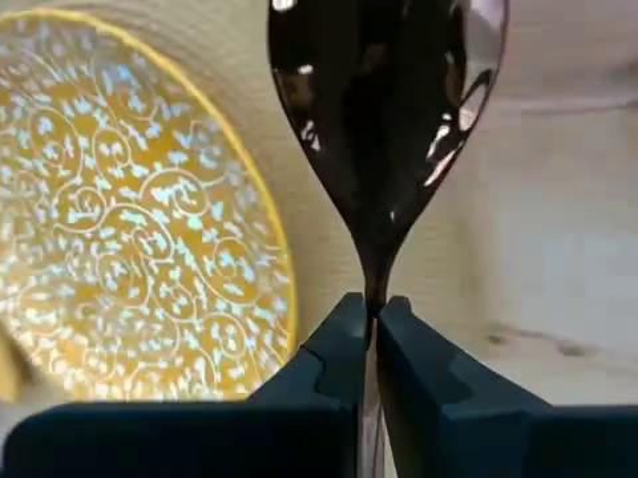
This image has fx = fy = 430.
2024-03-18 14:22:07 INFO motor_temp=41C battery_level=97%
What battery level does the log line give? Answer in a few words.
97%

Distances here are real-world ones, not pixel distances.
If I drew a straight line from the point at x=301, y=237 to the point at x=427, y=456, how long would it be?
About 126 mm

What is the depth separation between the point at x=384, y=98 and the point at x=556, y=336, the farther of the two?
About 74 mm

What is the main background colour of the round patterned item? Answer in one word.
Yellow

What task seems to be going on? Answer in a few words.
Gripping and moving a spoon

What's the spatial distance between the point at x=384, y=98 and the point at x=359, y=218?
About 26 mm

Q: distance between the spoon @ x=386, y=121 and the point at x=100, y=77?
About 155 mm

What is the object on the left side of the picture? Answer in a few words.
A round plate with white swirls

